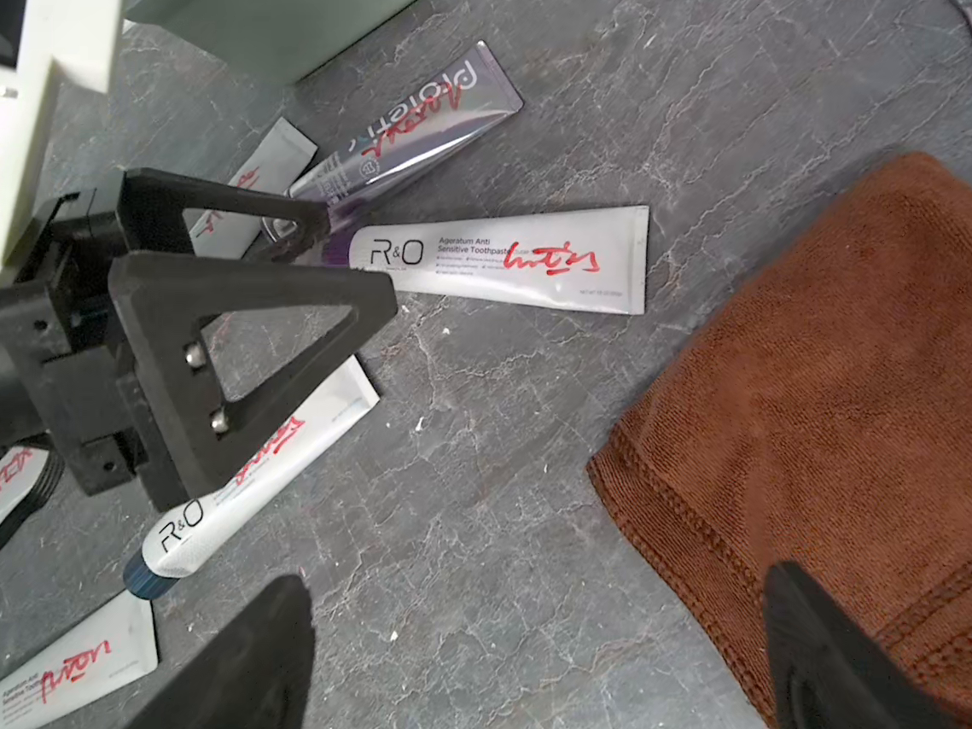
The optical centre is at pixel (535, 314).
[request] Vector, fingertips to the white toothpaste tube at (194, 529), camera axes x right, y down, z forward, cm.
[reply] -18.4, 6.5, 21.7
